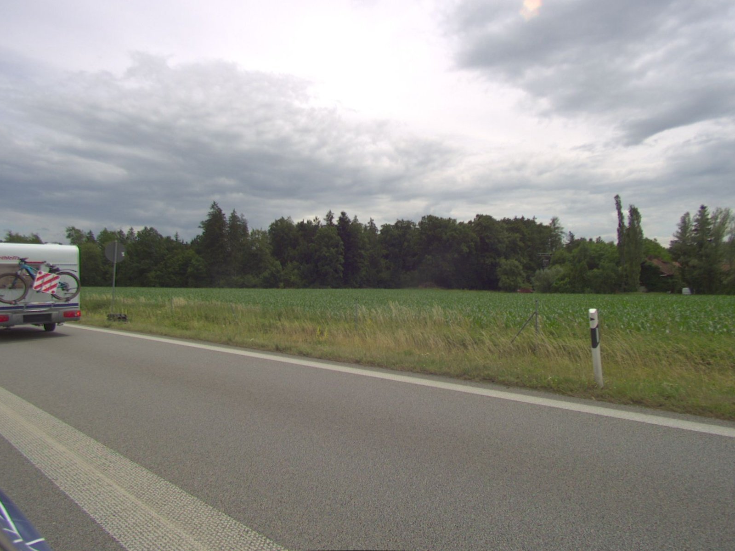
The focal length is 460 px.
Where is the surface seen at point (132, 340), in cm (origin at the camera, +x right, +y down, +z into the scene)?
(-608, 165, 1177)

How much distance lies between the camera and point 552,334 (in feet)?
44.2

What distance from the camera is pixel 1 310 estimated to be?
10087mm

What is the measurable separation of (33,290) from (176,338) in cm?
326

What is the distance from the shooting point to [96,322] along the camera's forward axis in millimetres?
11125

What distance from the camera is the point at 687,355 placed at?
9.42 metres

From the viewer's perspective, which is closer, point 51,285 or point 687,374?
point 687,374

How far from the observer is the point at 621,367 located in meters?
9.40

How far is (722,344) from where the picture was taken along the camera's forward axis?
434 inches

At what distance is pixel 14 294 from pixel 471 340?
36.6ft

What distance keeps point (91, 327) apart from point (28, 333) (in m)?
1.30

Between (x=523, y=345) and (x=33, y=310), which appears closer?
(x=33, y=310)

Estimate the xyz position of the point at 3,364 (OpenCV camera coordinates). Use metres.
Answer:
(-6.73, 1.61, 8.40)

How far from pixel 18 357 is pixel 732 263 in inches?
3956

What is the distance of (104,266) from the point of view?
1139 cm

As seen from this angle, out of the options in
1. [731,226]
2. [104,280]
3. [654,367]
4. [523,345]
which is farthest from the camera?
[731,226]

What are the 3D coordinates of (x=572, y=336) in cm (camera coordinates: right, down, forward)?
(583, 168, 1312)

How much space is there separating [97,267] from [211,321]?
32.8 feet

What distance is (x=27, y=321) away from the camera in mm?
9995

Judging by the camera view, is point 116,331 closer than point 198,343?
No

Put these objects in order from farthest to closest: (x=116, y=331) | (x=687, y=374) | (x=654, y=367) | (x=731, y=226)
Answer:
(x=731, y=226), (x=116, y=331), (x=654, y=367), (x=687, y=374)

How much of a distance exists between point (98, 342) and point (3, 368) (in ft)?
10.9

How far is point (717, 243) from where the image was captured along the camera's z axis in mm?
80573
